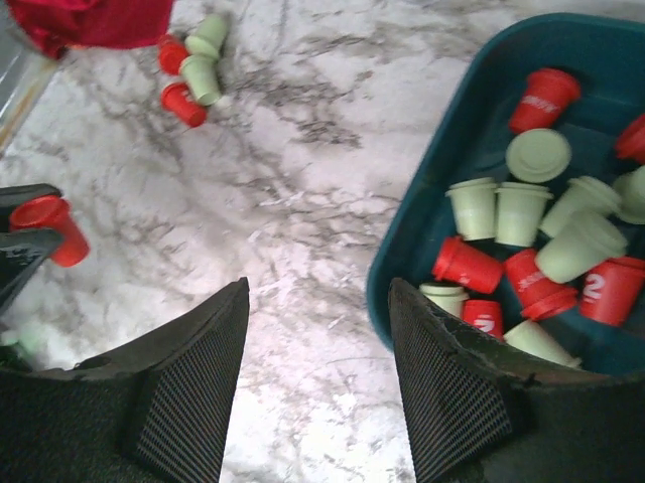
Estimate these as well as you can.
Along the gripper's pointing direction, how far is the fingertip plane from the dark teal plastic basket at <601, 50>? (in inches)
7 in
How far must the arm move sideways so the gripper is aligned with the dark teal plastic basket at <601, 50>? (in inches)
Right: 7 in
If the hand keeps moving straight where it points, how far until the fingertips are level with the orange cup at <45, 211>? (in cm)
10 cm
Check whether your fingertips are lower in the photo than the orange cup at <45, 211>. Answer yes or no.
Yes
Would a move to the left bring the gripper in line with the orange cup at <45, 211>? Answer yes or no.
Yes
